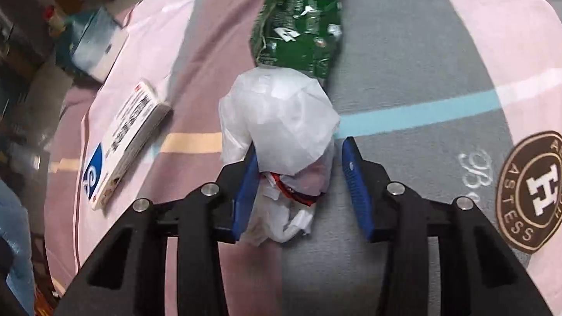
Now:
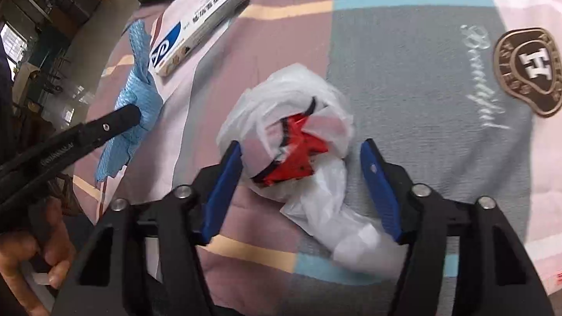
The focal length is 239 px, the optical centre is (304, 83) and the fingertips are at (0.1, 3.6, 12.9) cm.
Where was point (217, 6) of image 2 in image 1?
[134, 132]
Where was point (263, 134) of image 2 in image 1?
out of view
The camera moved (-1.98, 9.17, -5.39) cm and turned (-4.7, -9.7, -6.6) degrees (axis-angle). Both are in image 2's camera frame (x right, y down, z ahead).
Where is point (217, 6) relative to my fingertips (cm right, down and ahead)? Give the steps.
In image 1: (134, 132)
Lens distortion: too large to triangulate
Depth by eye ≈ 23.1 cm
Right of the camera ≈ -9.2 cm
Down from the camera ≈ -8.1 cm
From the fingertips = (right, down, depth) − fingertips = (-9.2, -8.1, 23.1) − (0.1, 3.6, 12.9) = (-9.3, -11.7, 10.2) cm
Between the fingers? no
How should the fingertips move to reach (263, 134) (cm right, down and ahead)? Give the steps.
In image 1: out of view, so can't triangulate
Depth by eye ≈ 11.1 cm
Right of the camera = (x − centre x) × depth ÷ focal length = (263 − 304) × 11.1 ÷ 239 = -1.9 cm
Down from the camera = (y − centre y) × depth ÷ focal length = (134 − 83) × 11.1 ÷ 239 = 2.4 cm
From the fingertips = (right, down, depth) − fingertips = (-1.9, 2.4, 11.1) − (0.1, 3.6, 12.9) = (-2.0, -1.2, -1.8) cm
Between the fingers? maybe
